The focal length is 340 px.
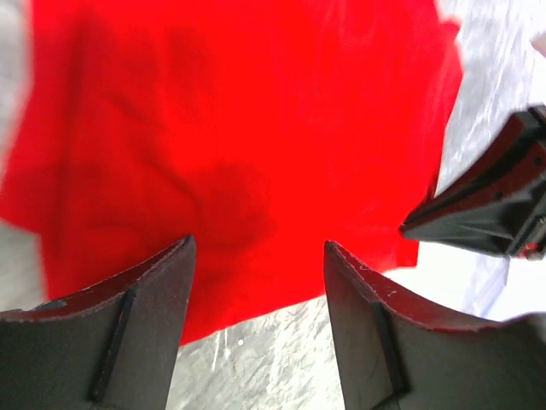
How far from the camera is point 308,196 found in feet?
0.684

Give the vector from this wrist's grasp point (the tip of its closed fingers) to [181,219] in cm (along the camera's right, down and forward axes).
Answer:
(-3.7, -1.2, 1.0)

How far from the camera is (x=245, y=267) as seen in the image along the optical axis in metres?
0.188

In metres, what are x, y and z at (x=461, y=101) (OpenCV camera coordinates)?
(0.205, -0.114, 0.356)

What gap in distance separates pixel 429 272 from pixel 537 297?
44.3 centimetres

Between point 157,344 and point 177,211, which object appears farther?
point 177,211

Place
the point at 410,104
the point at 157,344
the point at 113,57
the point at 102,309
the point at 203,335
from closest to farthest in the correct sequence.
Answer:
the point at 102,309, the point at 157,344, the point at 113,57, the point at 203,335, the point at 410,104

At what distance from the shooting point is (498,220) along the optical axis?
245 millimetres

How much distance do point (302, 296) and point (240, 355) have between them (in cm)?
5.5

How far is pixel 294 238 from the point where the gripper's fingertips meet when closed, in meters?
0.062

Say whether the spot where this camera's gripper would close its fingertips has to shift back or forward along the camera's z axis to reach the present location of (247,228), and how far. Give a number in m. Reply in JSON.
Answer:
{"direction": "forward", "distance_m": 0.035}

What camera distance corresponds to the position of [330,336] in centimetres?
27.9

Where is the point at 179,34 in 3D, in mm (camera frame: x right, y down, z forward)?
(-39, -72, 139)

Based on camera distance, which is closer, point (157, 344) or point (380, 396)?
point (380, 396)

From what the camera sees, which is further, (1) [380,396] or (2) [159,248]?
(2) [159,248]

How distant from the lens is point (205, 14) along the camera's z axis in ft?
0.471

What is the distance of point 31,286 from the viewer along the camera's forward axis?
0.127m

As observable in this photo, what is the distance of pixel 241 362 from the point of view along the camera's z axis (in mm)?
214

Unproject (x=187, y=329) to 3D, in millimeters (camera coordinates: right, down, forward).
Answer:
(-43, 62, 169)

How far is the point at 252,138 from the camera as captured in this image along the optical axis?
0.577 feet

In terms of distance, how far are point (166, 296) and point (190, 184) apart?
0.206 ft

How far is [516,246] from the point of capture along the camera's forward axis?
0.819ft

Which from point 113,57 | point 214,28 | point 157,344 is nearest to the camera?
point 157,344

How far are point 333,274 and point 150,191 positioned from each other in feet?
0.281

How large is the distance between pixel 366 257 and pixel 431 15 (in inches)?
7.53

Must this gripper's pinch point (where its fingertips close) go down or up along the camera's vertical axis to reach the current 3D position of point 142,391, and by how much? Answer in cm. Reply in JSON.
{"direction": "down", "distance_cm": 3.3}

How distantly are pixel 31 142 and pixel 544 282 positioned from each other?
32.47 inches
